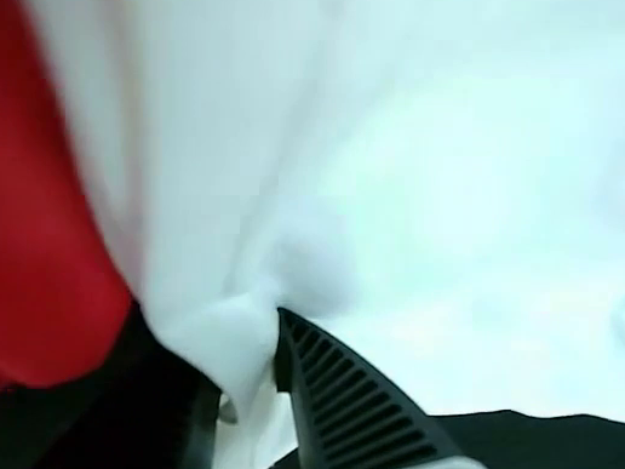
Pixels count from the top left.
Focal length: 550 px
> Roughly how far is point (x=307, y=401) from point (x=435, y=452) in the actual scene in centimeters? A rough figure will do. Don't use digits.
Three centimetres
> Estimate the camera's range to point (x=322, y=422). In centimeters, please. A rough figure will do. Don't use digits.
Twelve centimetres
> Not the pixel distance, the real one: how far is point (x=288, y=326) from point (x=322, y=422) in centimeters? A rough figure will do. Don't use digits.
Four centimetres
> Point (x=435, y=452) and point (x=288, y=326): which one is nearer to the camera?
Point (x=435, y=452)
